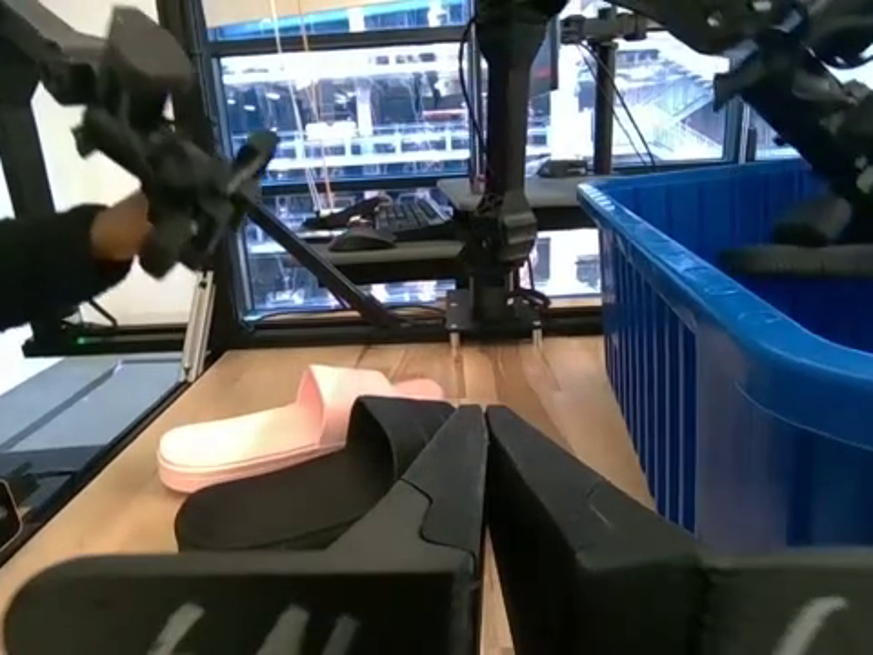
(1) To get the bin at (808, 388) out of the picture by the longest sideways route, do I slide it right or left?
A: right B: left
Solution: B: left
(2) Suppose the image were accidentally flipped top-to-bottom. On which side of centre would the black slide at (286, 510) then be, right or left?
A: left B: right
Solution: A: left
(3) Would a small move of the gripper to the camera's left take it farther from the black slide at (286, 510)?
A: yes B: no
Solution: B: no
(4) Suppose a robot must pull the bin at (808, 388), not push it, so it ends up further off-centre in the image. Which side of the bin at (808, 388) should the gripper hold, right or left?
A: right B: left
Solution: A: right
